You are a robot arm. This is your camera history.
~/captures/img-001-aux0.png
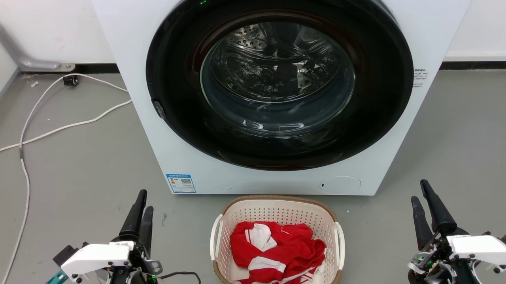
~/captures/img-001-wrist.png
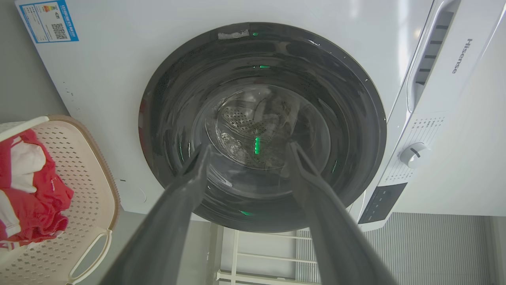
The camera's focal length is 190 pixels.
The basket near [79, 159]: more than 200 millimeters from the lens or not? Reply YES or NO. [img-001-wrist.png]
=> YES
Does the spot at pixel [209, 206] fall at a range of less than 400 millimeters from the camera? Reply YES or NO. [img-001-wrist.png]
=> NO
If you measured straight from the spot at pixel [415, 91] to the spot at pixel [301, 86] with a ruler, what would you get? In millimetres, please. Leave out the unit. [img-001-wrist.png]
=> 219
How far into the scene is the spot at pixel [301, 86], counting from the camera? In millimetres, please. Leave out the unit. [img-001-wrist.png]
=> 342
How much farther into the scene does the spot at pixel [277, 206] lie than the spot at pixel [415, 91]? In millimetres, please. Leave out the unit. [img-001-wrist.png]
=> 146
